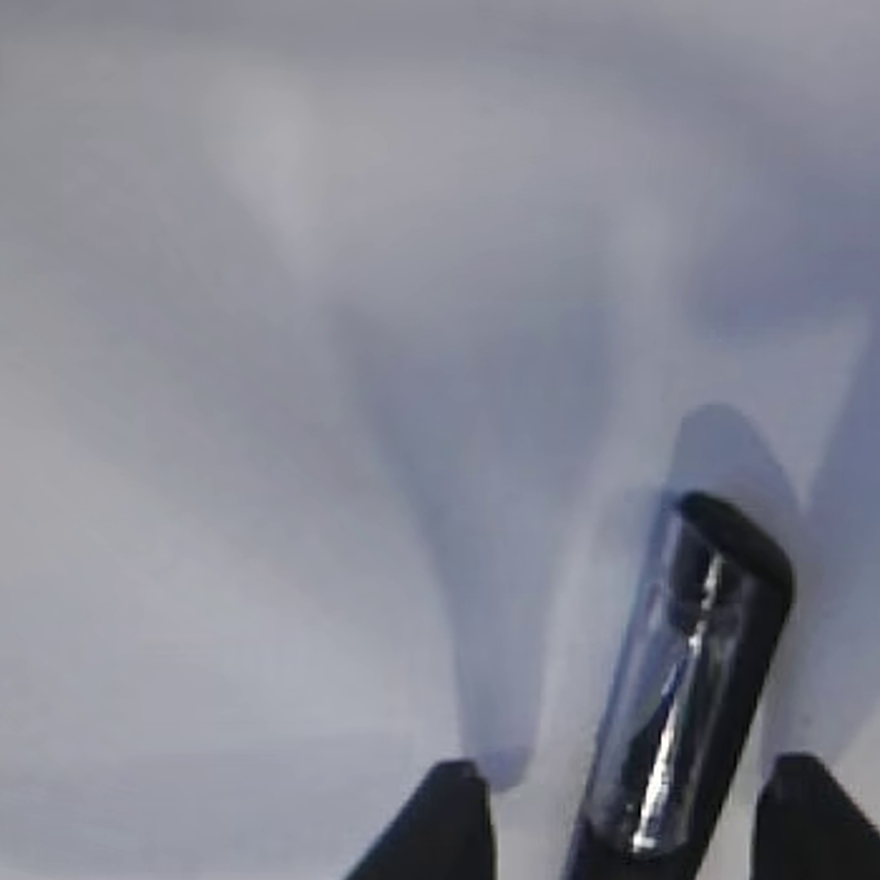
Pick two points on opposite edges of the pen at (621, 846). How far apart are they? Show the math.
True size ≈ 1.3 cm
Edge pixels: (575, 832), (695, 869)
Apparent size = sqrt((695 - 575)^2 + (869 - 832)^2) = 126 px
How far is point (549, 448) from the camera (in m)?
0.110
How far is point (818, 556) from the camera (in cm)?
11.4
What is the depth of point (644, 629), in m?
0.116
